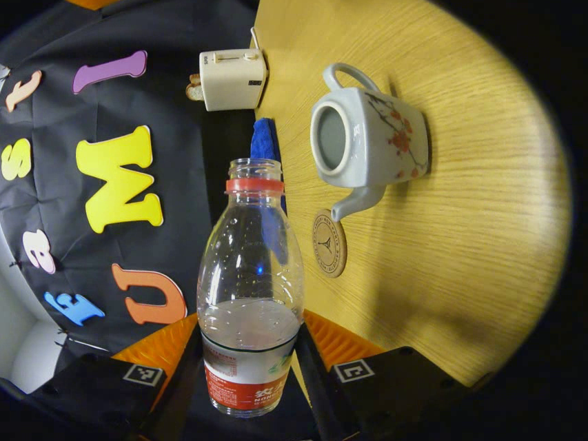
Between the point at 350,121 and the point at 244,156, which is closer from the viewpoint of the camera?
the point at 350,121

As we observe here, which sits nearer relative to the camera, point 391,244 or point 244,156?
point 391,244

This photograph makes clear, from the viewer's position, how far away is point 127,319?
0.593m

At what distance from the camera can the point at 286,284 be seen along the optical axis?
98 millimetres

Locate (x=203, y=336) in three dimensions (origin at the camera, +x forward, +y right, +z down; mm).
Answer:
(92, -43, 69)

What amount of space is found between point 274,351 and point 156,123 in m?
0.670

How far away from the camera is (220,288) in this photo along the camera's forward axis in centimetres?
9.0

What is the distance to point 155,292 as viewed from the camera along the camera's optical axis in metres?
0.606

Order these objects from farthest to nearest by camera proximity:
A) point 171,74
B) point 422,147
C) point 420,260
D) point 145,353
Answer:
1. point 171,74
2. point 420,260
3. point 422,147
4. point 145,353

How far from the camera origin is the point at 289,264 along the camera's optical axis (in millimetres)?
101

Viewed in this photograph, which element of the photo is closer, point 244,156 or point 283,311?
point 283,311

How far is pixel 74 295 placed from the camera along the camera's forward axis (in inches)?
20.64

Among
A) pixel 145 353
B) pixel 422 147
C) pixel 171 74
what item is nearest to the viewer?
pixel 145 353

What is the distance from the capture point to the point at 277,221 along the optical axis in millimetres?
102

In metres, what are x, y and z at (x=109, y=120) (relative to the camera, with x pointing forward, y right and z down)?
(0.433, -0.545, -0.365)

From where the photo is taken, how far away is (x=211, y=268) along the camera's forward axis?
93mm

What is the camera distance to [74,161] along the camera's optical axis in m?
0.420

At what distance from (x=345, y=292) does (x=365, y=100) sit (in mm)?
235

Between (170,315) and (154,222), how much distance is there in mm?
396

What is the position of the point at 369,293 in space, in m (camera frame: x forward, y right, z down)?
(0.210, 0.082, 0.084)

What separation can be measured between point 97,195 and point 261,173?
27.13 inches

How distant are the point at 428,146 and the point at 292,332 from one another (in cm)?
15.5

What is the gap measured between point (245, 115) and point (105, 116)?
45.9 cm
